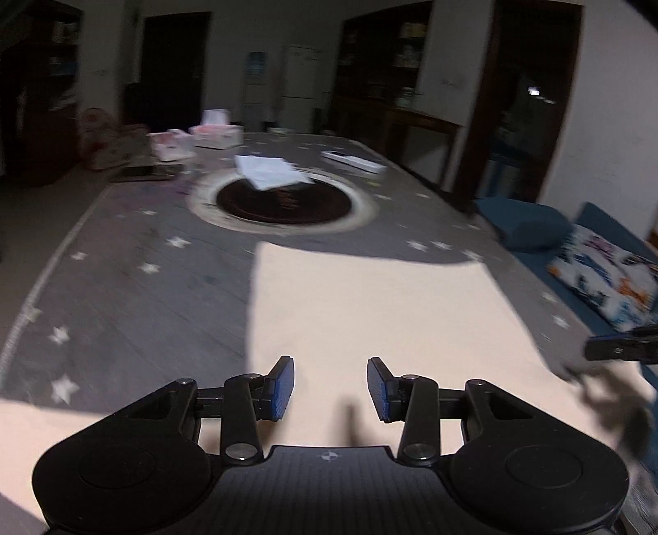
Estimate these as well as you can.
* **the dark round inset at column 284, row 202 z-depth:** 0.483 meters
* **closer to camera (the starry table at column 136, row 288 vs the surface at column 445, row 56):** the starry table at column 136, row 288
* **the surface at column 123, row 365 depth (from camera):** 0.195 meters
